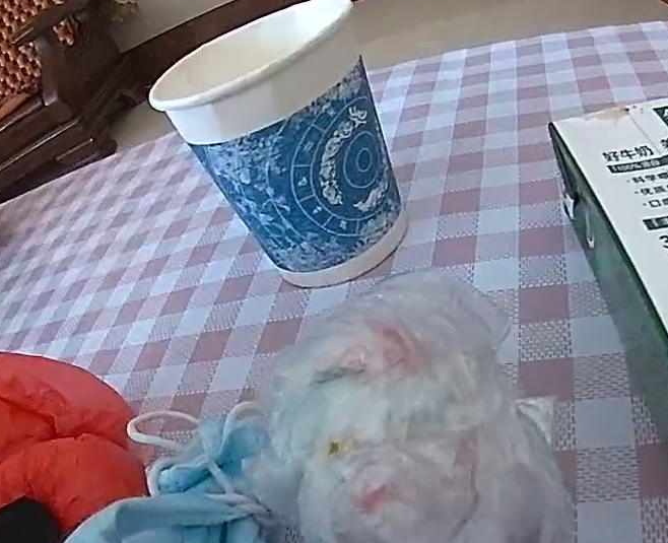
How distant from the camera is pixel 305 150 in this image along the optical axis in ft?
0.59

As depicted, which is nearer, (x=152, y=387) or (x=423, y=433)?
(x=423, y=433)

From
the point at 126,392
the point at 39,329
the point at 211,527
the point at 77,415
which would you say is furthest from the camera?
the point at 39,329

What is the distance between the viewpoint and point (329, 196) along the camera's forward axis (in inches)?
7.53

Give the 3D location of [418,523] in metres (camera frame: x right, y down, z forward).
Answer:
(0.012, 0.037, 0.086)

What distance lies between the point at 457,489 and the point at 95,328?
0.22 metres

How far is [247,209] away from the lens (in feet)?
0.65

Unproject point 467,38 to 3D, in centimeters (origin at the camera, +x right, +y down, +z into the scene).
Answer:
(35.4, -67.7, 166.7)

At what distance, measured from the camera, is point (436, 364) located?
0.10m

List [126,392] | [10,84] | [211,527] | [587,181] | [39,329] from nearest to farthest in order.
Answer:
[211,527] < [587,181] < [126,392] < [39,329] < [10,84]

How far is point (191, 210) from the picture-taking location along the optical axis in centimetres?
31.5

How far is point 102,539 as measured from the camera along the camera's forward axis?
0.360ft

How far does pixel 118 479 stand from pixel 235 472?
0.134 feet

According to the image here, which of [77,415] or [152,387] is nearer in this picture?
[77,415]

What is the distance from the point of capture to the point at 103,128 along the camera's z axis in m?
2.01

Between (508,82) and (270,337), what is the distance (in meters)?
0.18

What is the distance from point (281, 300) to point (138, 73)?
2519 millimetres

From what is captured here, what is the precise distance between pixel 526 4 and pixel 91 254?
5.869ft

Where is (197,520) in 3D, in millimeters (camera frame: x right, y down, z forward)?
(-30, 51, 123)

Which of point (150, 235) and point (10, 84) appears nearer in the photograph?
point (150, 235)

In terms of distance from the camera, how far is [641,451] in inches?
4.95

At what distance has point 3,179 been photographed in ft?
6.39
